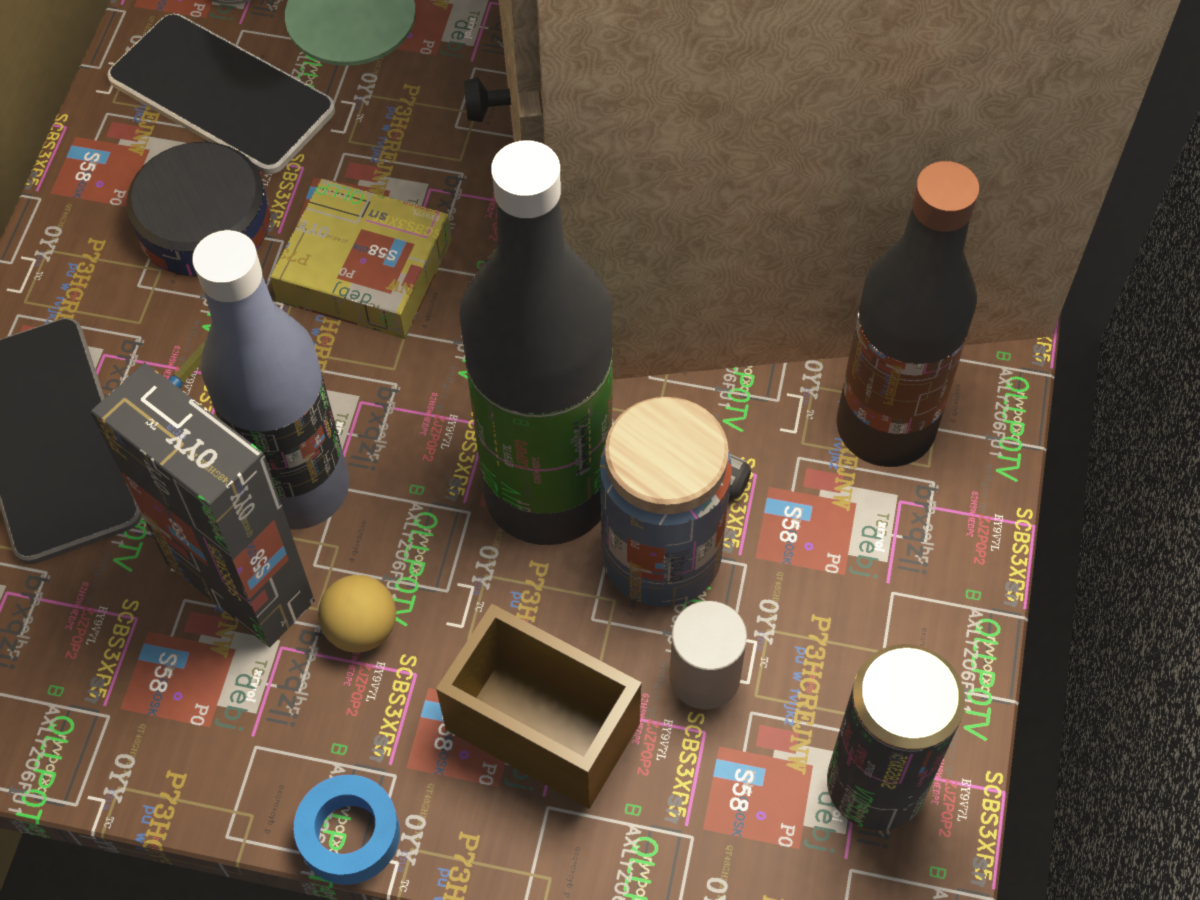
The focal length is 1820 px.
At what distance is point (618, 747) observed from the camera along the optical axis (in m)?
0.969

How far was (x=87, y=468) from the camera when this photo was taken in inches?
42.07

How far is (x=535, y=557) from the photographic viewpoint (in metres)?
1.047

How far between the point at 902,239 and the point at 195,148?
1.549ft

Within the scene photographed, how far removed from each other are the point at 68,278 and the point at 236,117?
0.155 metres

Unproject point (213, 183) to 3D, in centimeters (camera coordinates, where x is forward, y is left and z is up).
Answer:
(113.6, 24.1, 16.6)

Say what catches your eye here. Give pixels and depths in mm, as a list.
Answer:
- jar [664,501]: 922 mm
- bottle [538,360]: 883 mm

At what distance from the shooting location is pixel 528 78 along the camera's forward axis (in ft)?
2.919

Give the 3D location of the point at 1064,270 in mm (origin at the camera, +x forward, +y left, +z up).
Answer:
(1054, -269, 104)

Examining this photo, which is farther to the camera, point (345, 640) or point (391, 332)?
point (391, 332)

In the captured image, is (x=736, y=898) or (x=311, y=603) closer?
(x=736, y=898)

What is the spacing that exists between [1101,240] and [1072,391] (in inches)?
8.69

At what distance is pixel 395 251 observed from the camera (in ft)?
3.665

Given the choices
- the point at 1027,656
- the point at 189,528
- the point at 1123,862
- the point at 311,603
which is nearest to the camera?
the point at 189,528

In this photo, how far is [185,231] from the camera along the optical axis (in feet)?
3.669

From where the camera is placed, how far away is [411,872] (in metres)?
0.958

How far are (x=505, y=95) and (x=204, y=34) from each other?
0.794 ft

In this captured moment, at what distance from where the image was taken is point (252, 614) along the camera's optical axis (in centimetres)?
98.6
